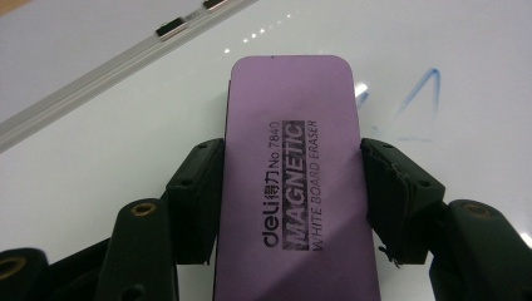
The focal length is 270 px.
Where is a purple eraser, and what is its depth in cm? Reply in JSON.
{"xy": [296, 253], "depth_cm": 7.8}
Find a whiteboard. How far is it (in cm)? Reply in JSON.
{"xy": [437, 54], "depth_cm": 14.4}
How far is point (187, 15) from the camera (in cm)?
16.9
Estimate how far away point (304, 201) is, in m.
0.083
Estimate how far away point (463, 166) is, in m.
0.121
